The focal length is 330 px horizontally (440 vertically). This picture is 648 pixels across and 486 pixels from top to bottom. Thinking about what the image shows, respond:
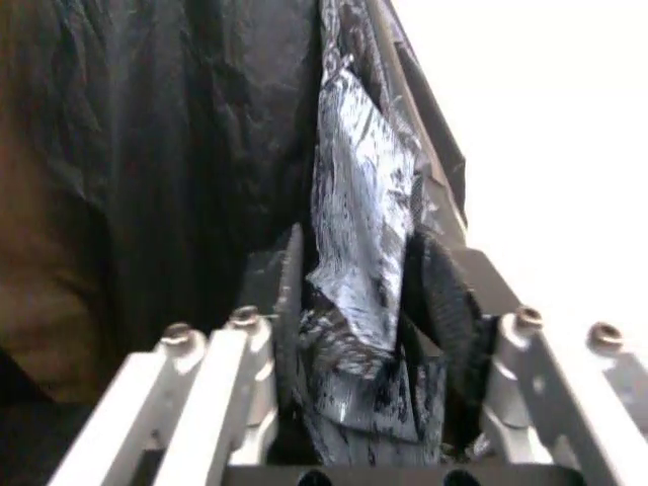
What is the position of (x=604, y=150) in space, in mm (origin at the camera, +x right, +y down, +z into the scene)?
(206, -51, 231)

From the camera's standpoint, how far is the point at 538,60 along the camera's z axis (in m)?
0.212

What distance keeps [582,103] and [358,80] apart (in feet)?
0.657

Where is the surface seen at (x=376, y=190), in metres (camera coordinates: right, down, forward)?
(0.018, -0.013, 0.105)

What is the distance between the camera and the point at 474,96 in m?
0.221

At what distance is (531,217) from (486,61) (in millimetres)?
97

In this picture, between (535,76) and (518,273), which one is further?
(518,273)

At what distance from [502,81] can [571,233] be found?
0.372 feet

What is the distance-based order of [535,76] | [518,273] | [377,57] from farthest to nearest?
1. [518,273]
2. [535,76]
3. [377,57]

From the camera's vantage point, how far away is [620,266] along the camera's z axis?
0.865 feet

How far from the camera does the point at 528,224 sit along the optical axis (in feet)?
0.829

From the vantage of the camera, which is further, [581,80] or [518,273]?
[518,273]

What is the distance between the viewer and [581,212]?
24.8cm

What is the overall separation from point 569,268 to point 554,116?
10.1 centimetres

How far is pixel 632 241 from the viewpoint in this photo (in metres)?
0.255

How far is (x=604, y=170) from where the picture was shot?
0.776 feet

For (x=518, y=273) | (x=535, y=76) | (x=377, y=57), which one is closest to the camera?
(x=377, y=57)

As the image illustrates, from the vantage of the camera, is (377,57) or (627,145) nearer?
(377,57)

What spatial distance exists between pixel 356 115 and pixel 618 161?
0.239 metres

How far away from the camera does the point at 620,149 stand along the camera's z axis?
0.756ft

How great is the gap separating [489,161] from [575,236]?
0.298 ft

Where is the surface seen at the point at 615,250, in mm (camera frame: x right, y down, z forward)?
(239, 4, 259)

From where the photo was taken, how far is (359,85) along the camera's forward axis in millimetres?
115
